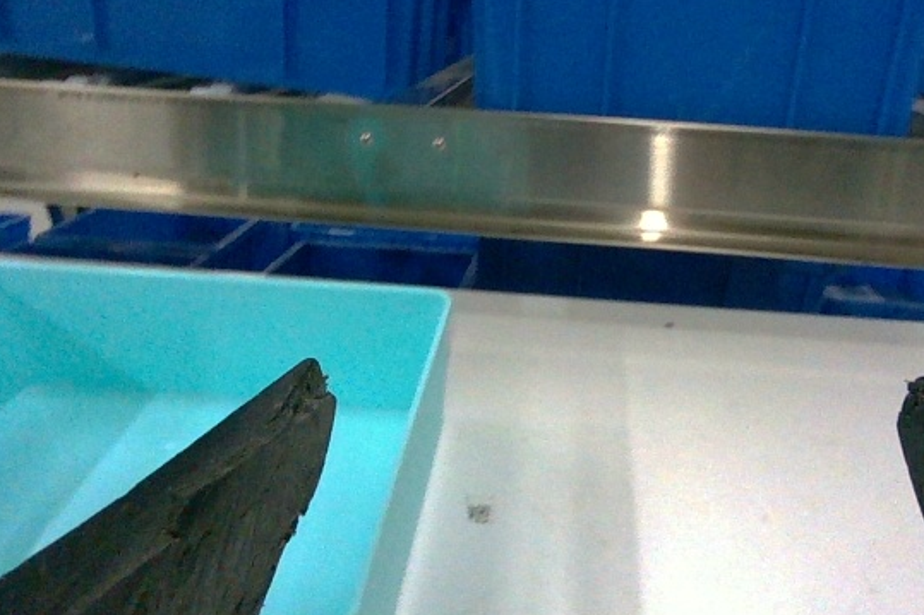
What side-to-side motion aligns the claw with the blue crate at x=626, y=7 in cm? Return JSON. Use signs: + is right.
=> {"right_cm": 3.6}
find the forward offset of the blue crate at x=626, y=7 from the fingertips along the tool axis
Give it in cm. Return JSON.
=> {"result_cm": 43.3}
